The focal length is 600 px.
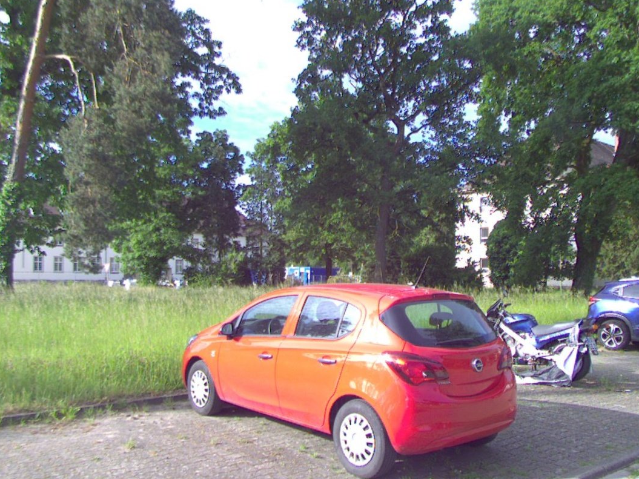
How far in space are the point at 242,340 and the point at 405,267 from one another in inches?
1298

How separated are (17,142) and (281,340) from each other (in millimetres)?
21075

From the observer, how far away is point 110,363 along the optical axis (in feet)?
23.7

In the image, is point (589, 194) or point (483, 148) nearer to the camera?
point (483, 148)

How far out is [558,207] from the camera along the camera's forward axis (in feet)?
106

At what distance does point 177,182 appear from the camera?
2034 inches

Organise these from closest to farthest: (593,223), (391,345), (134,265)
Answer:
1. (391,345)
2. (593,223)
3. (134,265)

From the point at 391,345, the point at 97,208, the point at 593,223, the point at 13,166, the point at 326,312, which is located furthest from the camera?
the point at 593,223

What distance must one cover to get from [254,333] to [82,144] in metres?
16.5

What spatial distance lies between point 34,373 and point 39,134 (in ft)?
64.1

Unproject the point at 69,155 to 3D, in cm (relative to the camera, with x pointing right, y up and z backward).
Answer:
(-859, 276, -2054)

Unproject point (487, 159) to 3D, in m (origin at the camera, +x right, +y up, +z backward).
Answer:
(7.41, 3.37, -27.04)

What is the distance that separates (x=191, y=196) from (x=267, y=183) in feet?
30.7

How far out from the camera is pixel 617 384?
333 inches

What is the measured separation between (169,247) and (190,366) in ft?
149

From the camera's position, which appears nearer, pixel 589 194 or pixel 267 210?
pixel 589 194

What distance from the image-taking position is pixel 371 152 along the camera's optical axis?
1019 inches

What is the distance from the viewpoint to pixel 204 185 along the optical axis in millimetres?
53785

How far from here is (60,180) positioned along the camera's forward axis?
2472 centimetres

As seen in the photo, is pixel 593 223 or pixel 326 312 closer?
pixel 326 312

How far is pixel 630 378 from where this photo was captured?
30.3 feet

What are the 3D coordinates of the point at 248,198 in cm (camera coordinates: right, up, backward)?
(-607, 337, -5139)

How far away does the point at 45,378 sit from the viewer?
6830 mm
